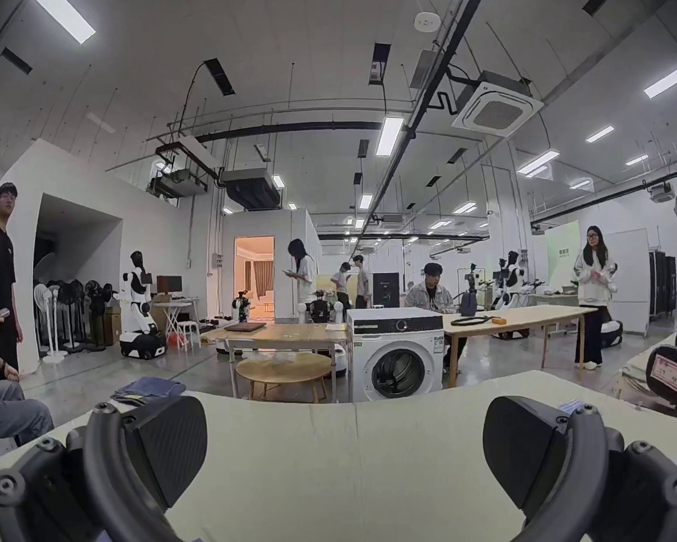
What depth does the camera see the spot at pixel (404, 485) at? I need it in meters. I'd say 0.436 m.
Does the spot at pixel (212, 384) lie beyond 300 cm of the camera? no
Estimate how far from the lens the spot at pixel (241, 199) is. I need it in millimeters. I'd estimate 5585 mm.
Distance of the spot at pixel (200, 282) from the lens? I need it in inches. 217.8 in from the camera.
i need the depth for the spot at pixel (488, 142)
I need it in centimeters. That's 594.4 cm.
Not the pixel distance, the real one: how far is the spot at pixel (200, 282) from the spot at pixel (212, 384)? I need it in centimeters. They're about 396.4 cm apart.
